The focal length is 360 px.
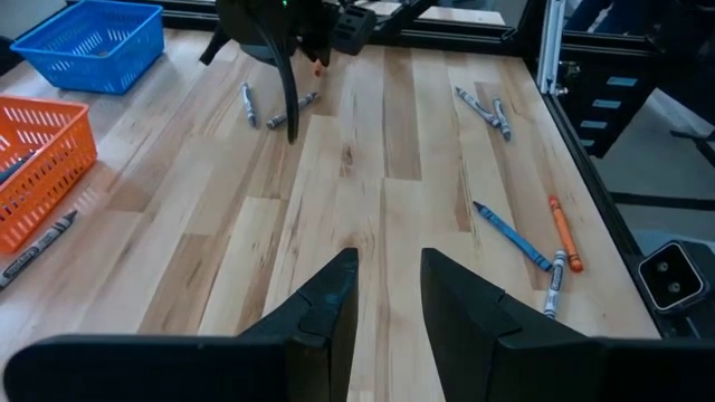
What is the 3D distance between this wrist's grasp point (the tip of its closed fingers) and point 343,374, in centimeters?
4.1

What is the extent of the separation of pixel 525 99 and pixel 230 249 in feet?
1.42

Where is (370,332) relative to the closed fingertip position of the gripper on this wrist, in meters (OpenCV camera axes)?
(-0.002, 0.078, 0.166)

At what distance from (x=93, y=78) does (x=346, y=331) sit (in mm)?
514

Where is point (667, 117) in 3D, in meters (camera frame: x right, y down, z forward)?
(1.845, -0.518, 2.145)

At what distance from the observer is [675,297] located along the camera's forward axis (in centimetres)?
27.8

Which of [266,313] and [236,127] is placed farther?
[236,127]

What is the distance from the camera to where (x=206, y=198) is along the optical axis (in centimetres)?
35.3

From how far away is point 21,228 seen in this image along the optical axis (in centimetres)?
30.0

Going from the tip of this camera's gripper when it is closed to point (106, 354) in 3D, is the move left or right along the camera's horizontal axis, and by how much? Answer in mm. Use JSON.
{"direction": "left", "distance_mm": 34}

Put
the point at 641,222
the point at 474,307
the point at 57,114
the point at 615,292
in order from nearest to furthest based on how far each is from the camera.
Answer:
1. the point at 474,307
2. the point at 615,292
3. the point at 57,114
4. the point at 641,222

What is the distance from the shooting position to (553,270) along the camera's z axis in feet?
1.03

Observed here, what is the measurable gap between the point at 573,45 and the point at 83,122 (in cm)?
68.3

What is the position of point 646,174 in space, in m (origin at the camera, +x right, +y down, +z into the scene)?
(1.424, -0.146, 1.778)

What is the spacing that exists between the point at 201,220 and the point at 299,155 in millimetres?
125

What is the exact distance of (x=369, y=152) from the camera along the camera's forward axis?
411 mm

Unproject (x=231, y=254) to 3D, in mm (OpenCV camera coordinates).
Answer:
(-111, 43, 313)

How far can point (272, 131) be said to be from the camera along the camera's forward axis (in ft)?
1.40

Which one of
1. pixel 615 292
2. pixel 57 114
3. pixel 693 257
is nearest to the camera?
pixel 693 257

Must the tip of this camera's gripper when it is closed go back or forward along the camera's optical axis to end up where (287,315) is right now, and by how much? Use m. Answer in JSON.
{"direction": "back", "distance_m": 0.044}

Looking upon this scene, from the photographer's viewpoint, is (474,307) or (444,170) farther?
(444,170)

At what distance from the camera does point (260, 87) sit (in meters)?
0.48

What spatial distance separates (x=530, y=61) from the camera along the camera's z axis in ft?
1.87

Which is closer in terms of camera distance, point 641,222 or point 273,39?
point 273,39

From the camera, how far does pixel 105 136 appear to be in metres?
0.40

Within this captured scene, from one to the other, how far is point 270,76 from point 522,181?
35.7 centimetres
